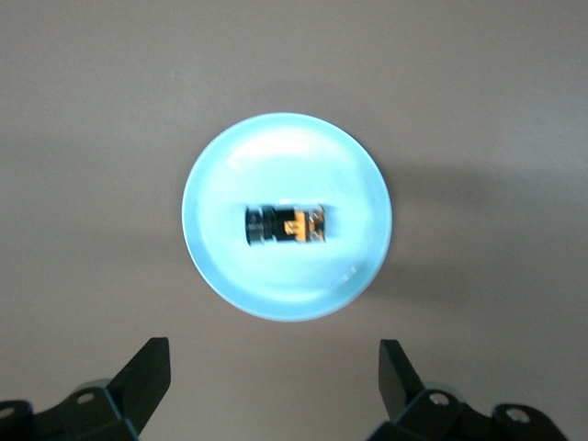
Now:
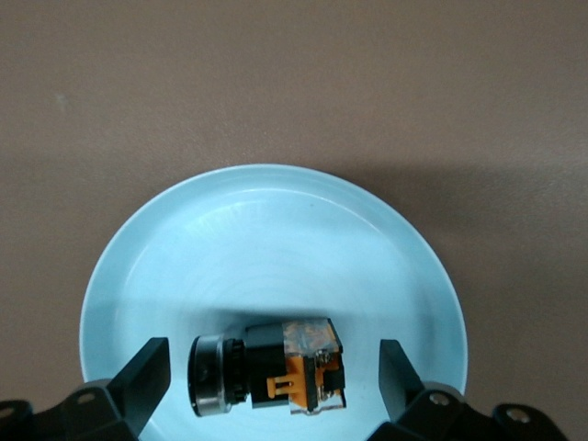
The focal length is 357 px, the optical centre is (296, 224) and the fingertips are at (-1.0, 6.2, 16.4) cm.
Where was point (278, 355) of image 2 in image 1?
[291, 214]
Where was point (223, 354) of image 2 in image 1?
[262, 213]
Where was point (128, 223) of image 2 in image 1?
[211, 145]
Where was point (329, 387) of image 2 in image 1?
[317, 230]
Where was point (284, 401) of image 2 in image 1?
[293, 238]
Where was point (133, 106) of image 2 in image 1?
[213, 78]
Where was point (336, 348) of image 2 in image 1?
[321, 211]
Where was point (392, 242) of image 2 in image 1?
[357, 162]
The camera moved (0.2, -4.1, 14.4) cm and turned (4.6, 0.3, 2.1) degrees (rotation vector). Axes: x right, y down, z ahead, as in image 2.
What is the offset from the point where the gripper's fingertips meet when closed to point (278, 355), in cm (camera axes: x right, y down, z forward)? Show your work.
Match in image 1: (291, 214)
Lens distortion: small
Without the rotation = (291, 214) rotated by (-4.6, -0.3, -2.1) degrees = (289, 243)
Shift in y = 243 - 355 = -112 px
Pixels from centre = 243 - 224 = 19 px
Depth = (focal length · move down - pixels from centre · move ahead) / shift = (357 · (-4.1) - 19 · 14.4) / (-112) = (-1463.7 - 273.6) / (-112) = -1737.3 / (-112) = 15.5 cm
Right of the camera = (x - centre x) · depth / focal length = (278 - 296) · 15.5 / 357 = -0.8 cm
Down from the camera = (y - centre y) · depth / focal length = (355 - 224) · 15.5 / 357 = 5.7 cm
Offset = (right, down, depth) - fingertips = (-0.8, 5.7, 15.5) - (-1.0, 6.2, 16.4) = (0.2, -0.5, -0.9) cm
Would the fingertips close on that exact spot? yes
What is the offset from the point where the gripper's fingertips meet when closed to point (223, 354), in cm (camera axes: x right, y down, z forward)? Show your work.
Match in image 1: (262, 213)
Lens distortion: small
Without the rotation = (262, 213) rotated by (-4.6, -0.3, -2.1) degrees = (260, 243)
Shift in y = 243 - 354 = -111 px
Pixels from centre = 243 - 224 = 19 px
Depth = (focal length · move down - pixels from centre · move ahead) / shift = (357 · (-4.1) - 19 · 14.4) / (-111) = (-1463.7 - 273.6) / (-111) = -1737.3 / (-111) = 15.7 cm
Right of the camera = (x - centre x) · depth / focal length = (223 - 296) · 15.7 / 357 = -3.2 cm
Down from the camera = (y - centre y) · depth / focal length = (354 - 224) · 15.7 / 357 = 5.7 cm
Offset = (right, down, depth) - fingertips = (-3.2, 5.7, 15.7) - (-1.0, 6.2, 16.4) = (-2.2, -0.5, -0.7) cm
Would the fingertips close on that exact spot? maybe
